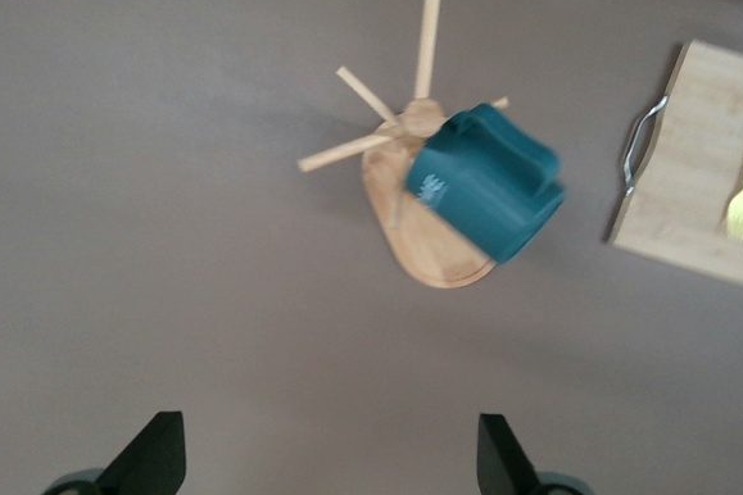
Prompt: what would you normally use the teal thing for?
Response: It's a mug, normally used for drinking hot or cold drinks.

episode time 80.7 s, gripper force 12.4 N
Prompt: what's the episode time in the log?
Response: The episode time is 80.7 s.

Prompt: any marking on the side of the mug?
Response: Yes, there's a small white print on its side.

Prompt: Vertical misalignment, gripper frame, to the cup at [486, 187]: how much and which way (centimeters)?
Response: 9.3 up

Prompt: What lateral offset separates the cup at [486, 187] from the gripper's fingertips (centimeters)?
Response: 9.6 right

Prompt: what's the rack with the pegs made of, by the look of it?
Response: light-coloured wood

